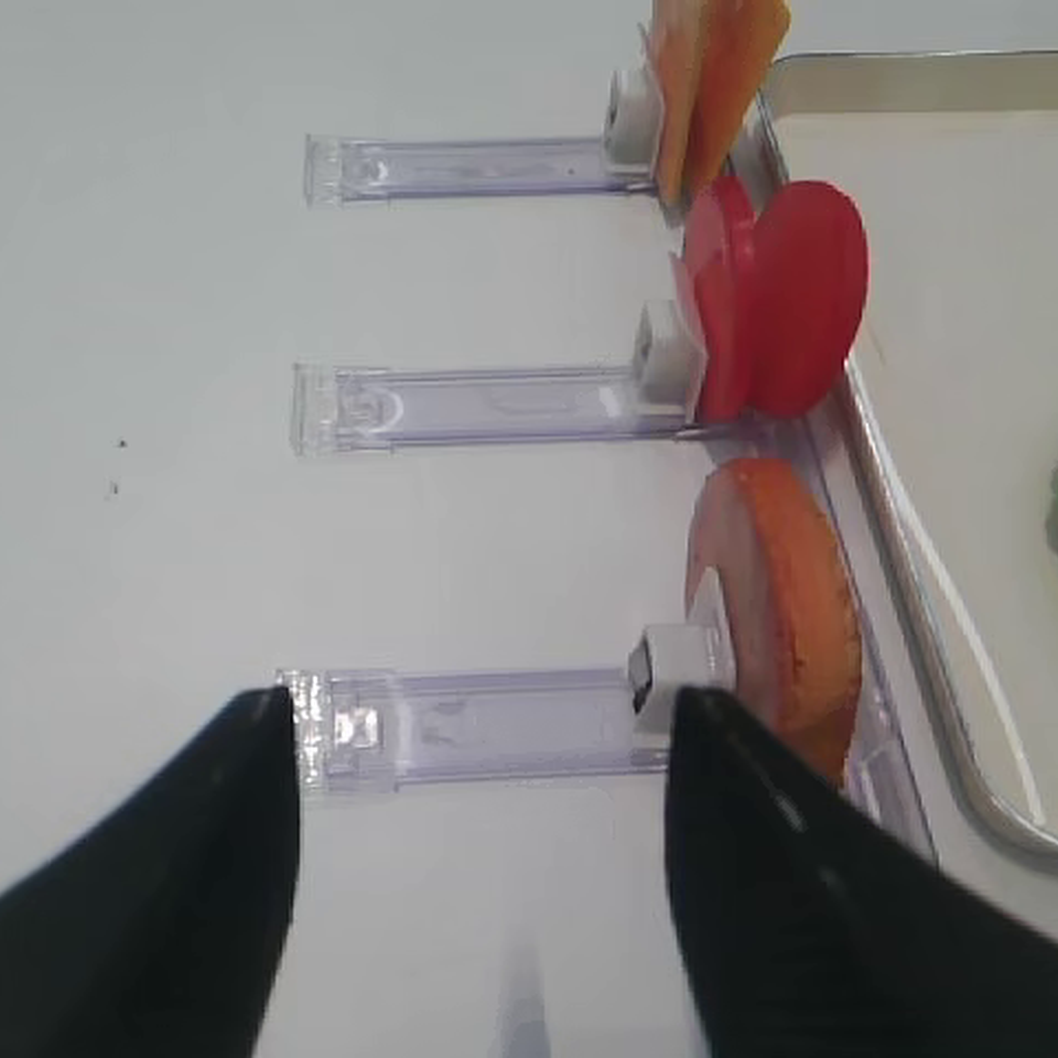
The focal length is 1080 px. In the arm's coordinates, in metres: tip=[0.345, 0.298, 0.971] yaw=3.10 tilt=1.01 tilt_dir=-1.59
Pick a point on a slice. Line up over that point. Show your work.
Slice: pixel (761, 527)
Spot straight below the gripper: (500, 1044)
Error right in the image ≈ 0.065 m
Error up in the image ≈ 0.095 m
Image right, in the arm's axes = (cos(yaw), sin(yaw)) = (cos(3.10), sin(3.10)) = (-0.999, 0.042)
Image up, in the arm's axes = (-sin(yaw), cos(yaw)) = (-0.042, -0.999)
Move = error right × image right + error up × image up = 0.065 × (-0.999, 0.042) + 0.095 × (-0.042, -0.999) = (-0.069, -0.092) m
New position = tip + move = (0.345, 0.298) + (-0.069, -0.092) = (0.276, 0.206) m
Length of the move = √((-0.069)² + (-0.092)²) = 0.115 m
Lined up to begin with (within 0.02 m)? 0.115 ≥ 0.02, so no
